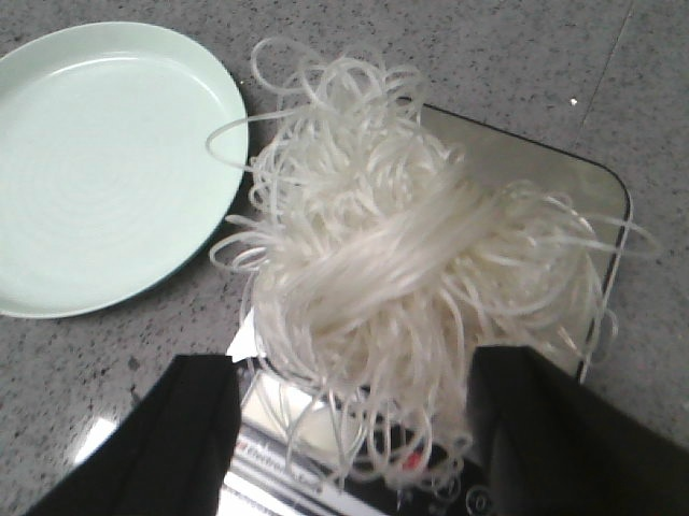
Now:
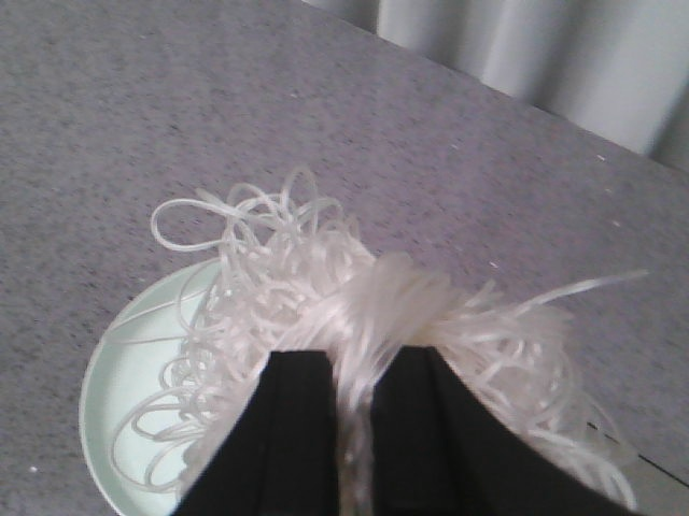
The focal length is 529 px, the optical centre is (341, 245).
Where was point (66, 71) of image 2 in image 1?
out of view
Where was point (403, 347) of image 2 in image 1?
moved
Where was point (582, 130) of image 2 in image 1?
out of view
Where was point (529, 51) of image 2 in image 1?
out of view
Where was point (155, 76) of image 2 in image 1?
out of view
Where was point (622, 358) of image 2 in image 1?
[517, 54]
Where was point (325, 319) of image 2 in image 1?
moved
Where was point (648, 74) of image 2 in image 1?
out of view
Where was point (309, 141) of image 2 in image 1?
out of view
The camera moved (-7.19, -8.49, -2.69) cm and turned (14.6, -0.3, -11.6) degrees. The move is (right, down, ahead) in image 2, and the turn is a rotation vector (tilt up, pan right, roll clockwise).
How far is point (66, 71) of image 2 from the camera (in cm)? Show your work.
In image 1: out of view, so can't triangulate
Depth by eye ≈ 53.5 cm
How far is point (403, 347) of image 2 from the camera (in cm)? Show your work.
In image 1: it moved, so can't triangulate
Depth by eye ≈ 11.6 cm
